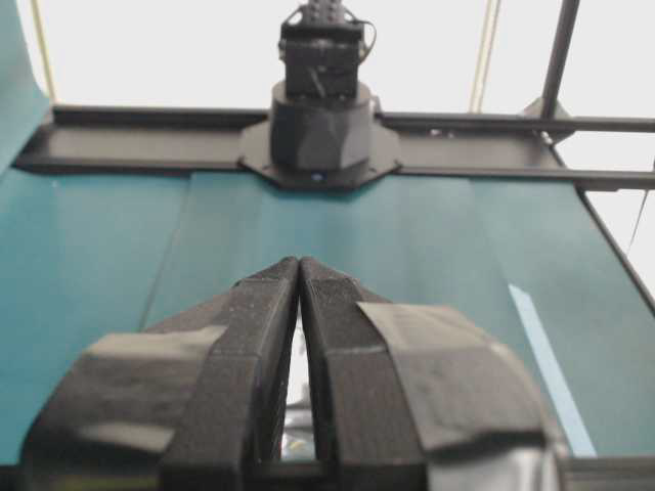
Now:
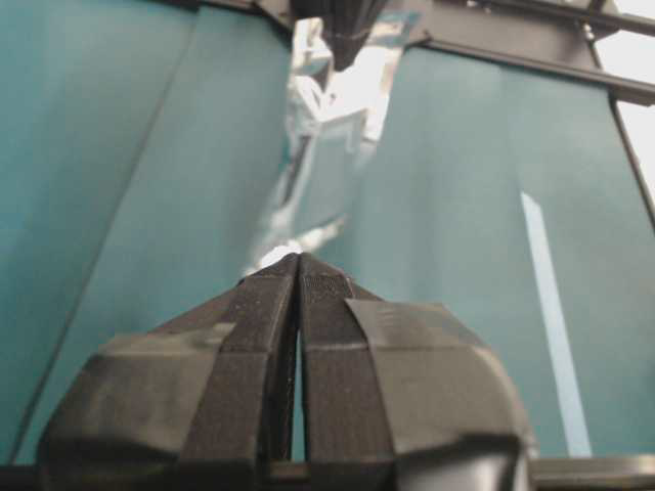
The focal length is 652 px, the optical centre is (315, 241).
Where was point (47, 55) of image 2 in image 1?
[58, 233]
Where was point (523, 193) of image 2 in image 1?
[511, 285]
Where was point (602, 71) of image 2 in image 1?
[565, 168]
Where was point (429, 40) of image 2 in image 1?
[400, 167]
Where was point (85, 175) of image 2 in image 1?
[100, 330]
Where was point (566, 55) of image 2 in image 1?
[530, 161]
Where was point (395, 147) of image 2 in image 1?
[383, 263]
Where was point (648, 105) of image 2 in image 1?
[615, 190]
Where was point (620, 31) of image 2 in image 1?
[576, 132]
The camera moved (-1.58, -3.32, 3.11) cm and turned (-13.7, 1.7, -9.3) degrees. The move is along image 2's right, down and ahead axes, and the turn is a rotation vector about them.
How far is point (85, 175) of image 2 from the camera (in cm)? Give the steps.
In image 1: (100, 330)
Lens distortion: small
Corrected for the turn = (100, 330) rotated by (13.7, -1.7, 9.3) degrees = (79, 136)
Disparity in y = 136 - 175 = -39 px
Pixels from centre = 136 - 241 = -105 px
Depth = (focal length * move down - pixels from centre * move ahead) / disparity = (652 * (-3.32) - (-105) * 3.11) / (-39) = (-2164.64 - (-326.55)) / (-39) = -1838.09 / (-39) = 47.1 cm
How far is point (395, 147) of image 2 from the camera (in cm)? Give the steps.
In image 1: (383, 263)
Lens distortion: small
Corrected for the turn = (383, 263) rotated by (13.7, -1.7, 9.3) degrees = (373, 115)
Disparity in y = 115 - 147 = -32 px
Pixels from centre = 115 - 241 = -126 px
Depth = (focal length * move down - pixels from centre * move ahead) / disparity = (652 * (-3.32) - (-126) * 3.11) / (-32) = (-2164.64 - (-391.86)) / (-32) = -1772.78 / (-32) = 55.4 cm
